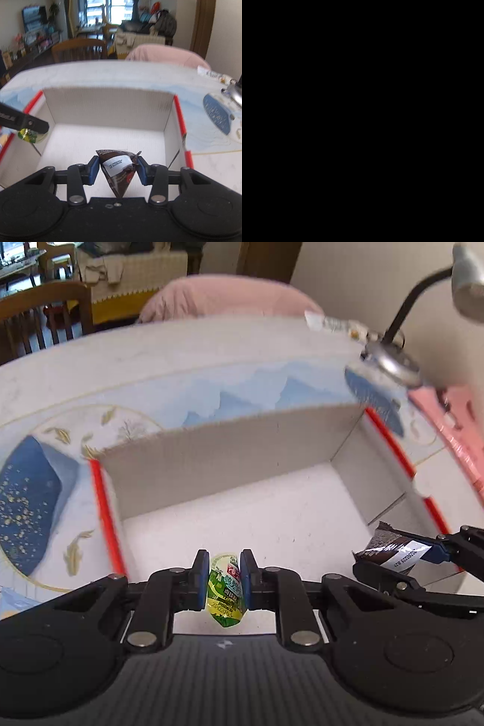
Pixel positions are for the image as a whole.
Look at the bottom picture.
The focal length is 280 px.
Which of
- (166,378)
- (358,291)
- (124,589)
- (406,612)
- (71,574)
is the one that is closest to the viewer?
(406,612)

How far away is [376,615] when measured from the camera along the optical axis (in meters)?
0.07

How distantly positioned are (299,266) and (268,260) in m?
1.20

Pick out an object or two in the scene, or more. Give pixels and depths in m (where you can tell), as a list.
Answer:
- green snack packet (225, 593): 0.134 m
- desk lamp (395, 360): 0.559 m
- wooden chair (30, 319): 0.572 m
- pink packet (464, 442)
- white cardboard box (227, 464): 0.267 m

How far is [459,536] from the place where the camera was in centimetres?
16.9

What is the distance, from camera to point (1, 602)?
0.19 m

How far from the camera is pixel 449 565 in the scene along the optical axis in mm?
209

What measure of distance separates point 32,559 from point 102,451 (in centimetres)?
15.9

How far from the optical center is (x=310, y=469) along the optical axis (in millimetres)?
349

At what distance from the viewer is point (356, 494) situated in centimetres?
33.1

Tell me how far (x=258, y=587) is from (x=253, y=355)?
0.46m

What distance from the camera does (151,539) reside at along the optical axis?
0.26m

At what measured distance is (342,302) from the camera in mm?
812

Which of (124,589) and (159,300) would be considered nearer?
(124,589)

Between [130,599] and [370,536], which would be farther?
[370,536]

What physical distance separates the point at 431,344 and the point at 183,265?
158.1 centimetres

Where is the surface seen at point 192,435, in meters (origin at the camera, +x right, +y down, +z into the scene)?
(-0.038, -0.037, 0.212)

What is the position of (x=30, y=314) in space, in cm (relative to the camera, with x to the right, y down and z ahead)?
(-64.4, -53.9, 55.9)
